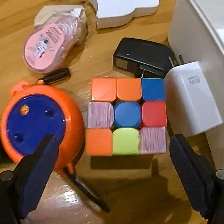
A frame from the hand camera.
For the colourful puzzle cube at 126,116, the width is 5 centimetres.
